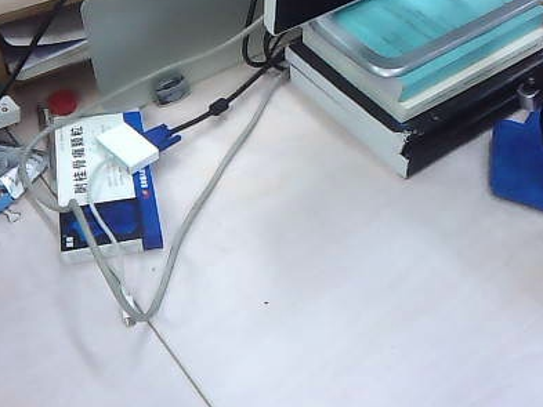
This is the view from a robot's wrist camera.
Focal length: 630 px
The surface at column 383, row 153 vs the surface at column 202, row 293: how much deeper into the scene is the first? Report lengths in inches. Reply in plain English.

4.4 inches, approximately.

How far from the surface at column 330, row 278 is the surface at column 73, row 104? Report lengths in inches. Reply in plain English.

That's roughly 15.0 inches.

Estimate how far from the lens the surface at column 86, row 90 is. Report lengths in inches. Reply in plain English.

That's 30.5 inches.

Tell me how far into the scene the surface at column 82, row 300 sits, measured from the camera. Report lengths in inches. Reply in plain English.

Depth: 23.5 inches.

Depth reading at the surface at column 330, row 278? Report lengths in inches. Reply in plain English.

Looks like 24.5 inches.

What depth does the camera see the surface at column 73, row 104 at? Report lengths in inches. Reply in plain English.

Depth: 29.8 inches.

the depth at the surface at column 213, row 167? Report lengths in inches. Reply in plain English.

I'd say 28.0 inches.

